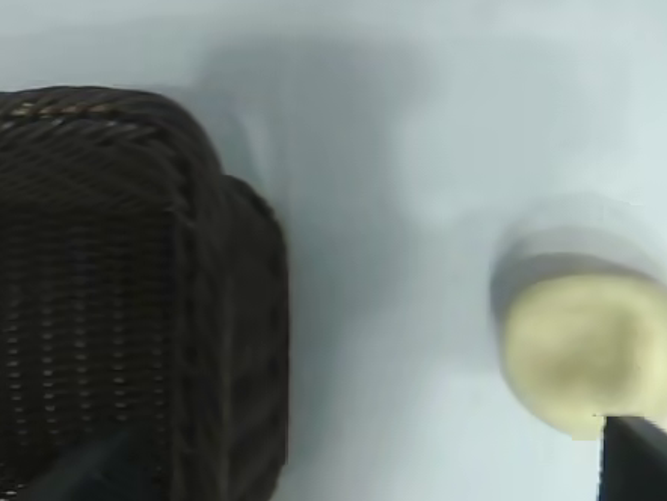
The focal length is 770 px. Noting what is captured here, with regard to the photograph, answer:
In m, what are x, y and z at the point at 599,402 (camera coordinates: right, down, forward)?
(0.096, 0.055, 0.276)

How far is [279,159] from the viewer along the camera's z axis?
340 mm

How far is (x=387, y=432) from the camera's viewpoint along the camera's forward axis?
0.311m

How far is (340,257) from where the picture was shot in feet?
1.068

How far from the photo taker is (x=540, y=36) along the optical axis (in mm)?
305

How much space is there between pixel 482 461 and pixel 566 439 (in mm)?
33

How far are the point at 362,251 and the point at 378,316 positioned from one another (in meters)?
0.028

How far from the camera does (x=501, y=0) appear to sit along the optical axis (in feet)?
1.024

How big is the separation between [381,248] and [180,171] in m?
0.101

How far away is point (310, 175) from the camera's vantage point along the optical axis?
334mm

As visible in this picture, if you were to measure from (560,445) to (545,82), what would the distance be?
0.140m

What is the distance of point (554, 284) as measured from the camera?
0.943ft

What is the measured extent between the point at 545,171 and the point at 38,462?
10.40 inches

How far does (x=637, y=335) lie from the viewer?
0.275 metres

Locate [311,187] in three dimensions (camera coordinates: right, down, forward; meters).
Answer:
(-0.009, -0.027, 0.333)

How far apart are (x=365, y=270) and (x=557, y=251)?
0.254 feet

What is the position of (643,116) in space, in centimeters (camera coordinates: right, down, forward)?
(11.5, -5.0, 28.8)

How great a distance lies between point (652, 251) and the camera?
0.281 m
